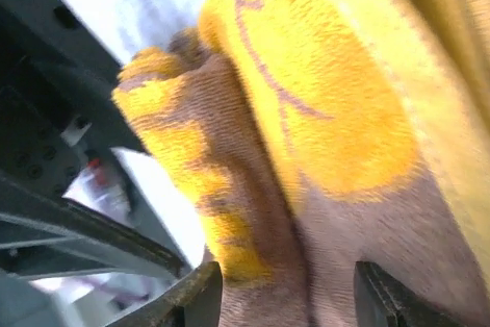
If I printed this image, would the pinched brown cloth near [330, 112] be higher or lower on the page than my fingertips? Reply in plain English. In the image, the pinched brown cloth near [330, 112] appears higher than the fingertips.
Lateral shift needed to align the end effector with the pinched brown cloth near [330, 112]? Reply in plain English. I'd say 1.2 centimetres right.
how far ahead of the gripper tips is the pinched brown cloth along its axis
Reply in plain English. 0.9 centimetres along the approach axis.
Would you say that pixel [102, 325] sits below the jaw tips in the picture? Yes.
